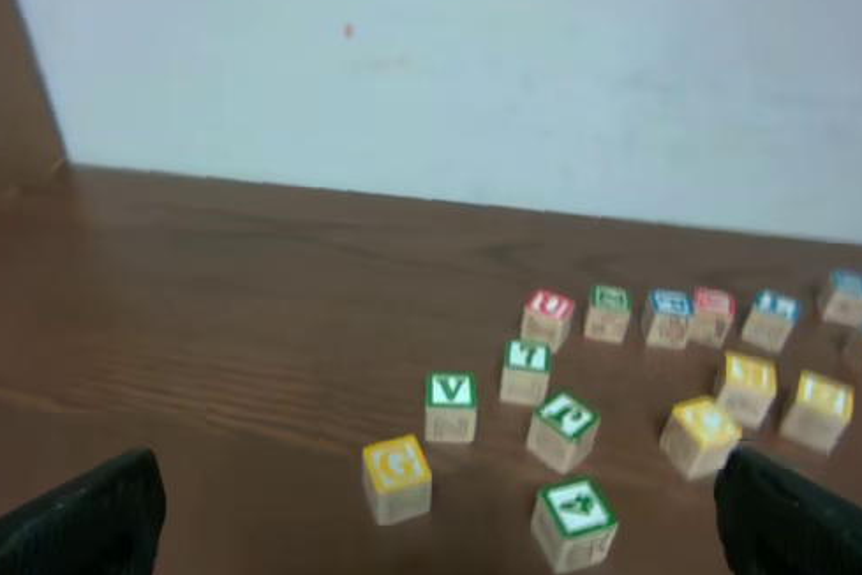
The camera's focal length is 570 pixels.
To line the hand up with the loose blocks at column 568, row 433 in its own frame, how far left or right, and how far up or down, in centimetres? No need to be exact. 8 cm to the right and 15 cm down
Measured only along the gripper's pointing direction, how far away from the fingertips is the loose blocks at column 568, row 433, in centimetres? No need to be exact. About 18 cm
